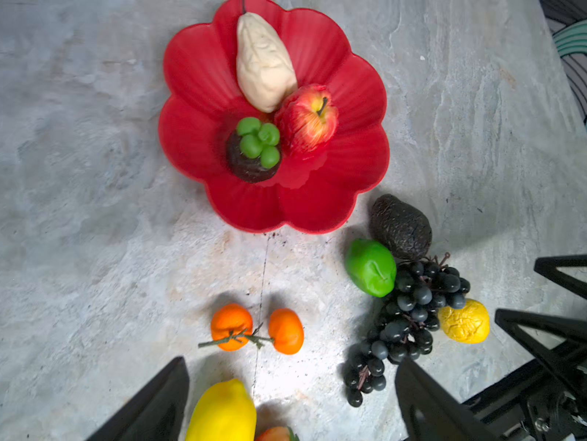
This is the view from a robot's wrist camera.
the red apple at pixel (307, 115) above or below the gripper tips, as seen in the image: Above.
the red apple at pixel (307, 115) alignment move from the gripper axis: Right 2.0 cm; up 7.0 cm.
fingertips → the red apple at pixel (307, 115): 21.8 cm.
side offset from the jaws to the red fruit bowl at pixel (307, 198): Right 2.3 cm.
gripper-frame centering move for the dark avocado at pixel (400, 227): Right 12.7 cm; down 3.8 cm.
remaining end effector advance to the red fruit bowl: 21.4 cm.
